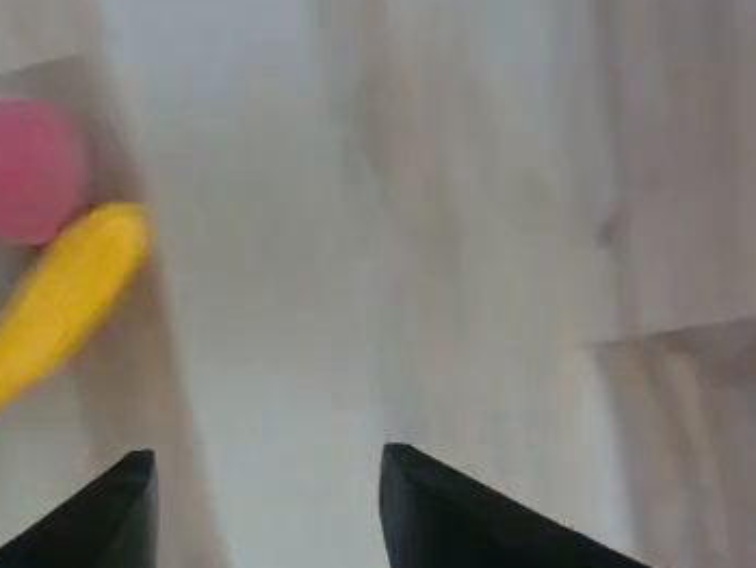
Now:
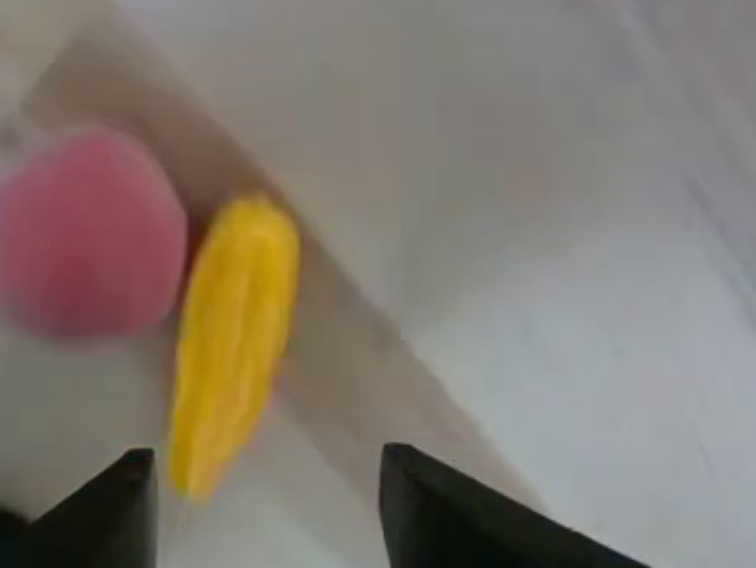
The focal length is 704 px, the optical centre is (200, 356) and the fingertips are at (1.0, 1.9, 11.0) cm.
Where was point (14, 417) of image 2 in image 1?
out of view
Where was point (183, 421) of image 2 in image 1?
out of view
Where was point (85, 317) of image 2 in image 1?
out of view
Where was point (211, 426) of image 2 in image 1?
[19, 356]
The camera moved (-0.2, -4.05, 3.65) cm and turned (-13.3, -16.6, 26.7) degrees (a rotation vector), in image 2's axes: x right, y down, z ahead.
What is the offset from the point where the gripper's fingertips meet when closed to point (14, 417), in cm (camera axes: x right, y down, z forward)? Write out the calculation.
In image 1: out of view, so can't triangulate
Estimated depth ≈ 14.8 cm
Right of the camera = (x - centre x) · depth / focal length = (14 - 200) · 14.8 / 704 = -3.9 cm
Down from the camera = (y - centre y) · depth / focal length = (417 - 356) · 14.8 / 704 = 1.3 cm
From the fingertips = (right, down, depth) - fingertips = (-3.9, 1.3, 14.8) - (1.0, 1.9, 11.0) = (-4.9, -0.6, 3.8) cm
Between the fingers? no
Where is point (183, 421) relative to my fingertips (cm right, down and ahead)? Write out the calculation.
In image 1: out of view, so can't triangulate
Estimated depth ≈ 12.0 cm
Right of the camera = (x - centre x) · depth / focal length = (183 - 200) · 12.0 / 704 = -0.3 cm
Down from the camera = (y - centre y) · depth / focal length = (421 - 356) · 12.0 / 704 = 1.1 cm
From the fingertips = (right, down, depth) - fingertips = (-0.3, 1.1, 12.0) - (1.0, 1.9, 11.0) = (-1.3, -0.8, 1.0) cm
Between the fingers? maybe
